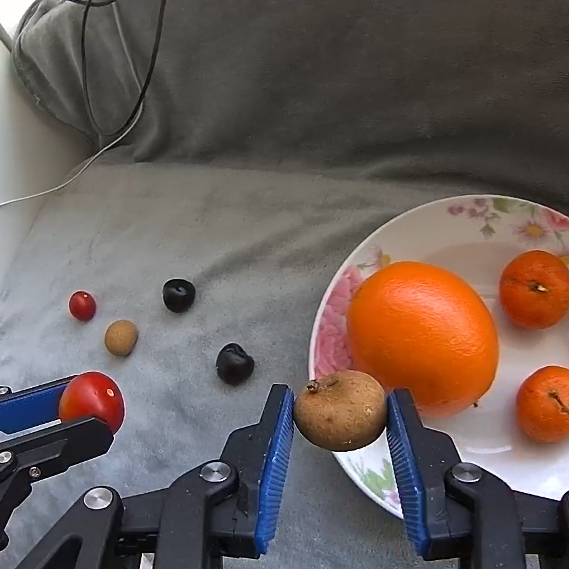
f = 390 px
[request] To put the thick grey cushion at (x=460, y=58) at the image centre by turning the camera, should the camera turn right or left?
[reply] Right
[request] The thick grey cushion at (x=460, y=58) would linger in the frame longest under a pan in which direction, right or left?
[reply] Right
